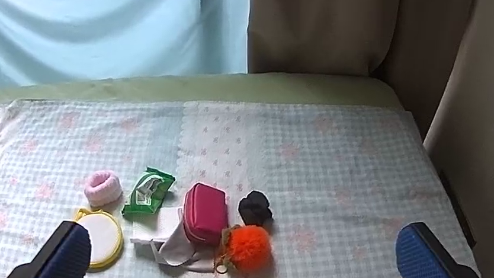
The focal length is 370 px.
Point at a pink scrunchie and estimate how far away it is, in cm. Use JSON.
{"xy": [102, 188], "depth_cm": 62.2}
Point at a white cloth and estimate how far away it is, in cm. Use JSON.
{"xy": [175, 244], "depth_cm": 55.8}
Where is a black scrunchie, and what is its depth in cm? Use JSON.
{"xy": [255, 208], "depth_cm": 60.4}
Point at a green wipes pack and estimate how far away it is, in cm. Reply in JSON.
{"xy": [148, 192], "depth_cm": 63.6}
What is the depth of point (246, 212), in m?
0.606
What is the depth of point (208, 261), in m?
0.566
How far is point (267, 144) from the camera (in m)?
0.758
